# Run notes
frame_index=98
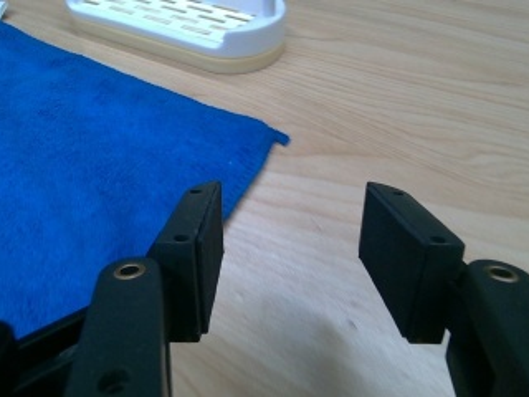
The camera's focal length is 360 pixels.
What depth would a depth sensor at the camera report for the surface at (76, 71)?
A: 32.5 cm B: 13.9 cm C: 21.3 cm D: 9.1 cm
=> C
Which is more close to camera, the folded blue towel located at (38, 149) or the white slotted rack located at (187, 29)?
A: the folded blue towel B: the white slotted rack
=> A
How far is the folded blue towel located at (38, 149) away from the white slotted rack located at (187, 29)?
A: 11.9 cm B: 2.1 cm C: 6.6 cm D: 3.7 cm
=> A
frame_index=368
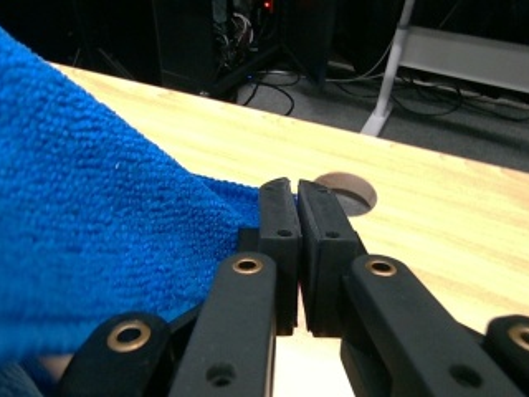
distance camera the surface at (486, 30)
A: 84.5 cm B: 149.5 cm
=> B
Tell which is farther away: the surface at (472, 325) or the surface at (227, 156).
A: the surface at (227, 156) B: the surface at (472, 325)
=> A
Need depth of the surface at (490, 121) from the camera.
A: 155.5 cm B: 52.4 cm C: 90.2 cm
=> A
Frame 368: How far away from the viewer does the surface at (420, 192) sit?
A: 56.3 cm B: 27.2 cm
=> B
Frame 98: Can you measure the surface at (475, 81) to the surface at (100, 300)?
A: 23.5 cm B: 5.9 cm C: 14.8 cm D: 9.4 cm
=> A
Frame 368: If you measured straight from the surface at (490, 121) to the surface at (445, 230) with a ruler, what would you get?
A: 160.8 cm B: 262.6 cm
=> A
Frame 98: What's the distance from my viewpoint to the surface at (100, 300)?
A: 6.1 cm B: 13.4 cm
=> A
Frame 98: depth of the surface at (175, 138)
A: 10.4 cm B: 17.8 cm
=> B
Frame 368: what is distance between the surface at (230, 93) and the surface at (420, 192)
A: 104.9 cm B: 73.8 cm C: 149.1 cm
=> C
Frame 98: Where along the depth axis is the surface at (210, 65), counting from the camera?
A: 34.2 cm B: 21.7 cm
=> B
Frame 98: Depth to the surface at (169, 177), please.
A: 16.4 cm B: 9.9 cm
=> A
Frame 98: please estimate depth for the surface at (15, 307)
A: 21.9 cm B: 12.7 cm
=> B
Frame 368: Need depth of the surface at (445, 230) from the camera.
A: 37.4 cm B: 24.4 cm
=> B
